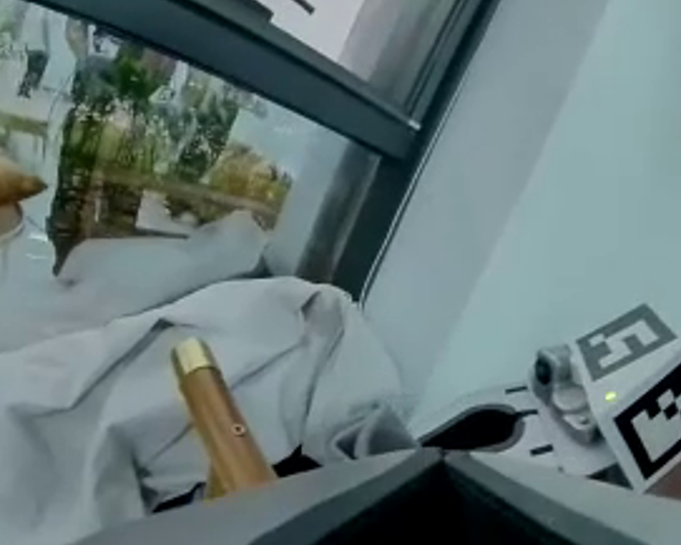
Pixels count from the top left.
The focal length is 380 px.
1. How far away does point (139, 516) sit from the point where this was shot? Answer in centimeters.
Depth: 44.6cm.
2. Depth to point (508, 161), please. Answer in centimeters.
I'd estimate 64.2cm.
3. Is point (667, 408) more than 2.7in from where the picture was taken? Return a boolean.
True
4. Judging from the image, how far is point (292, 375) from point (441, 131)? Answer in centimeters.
Just about 56.7cm.
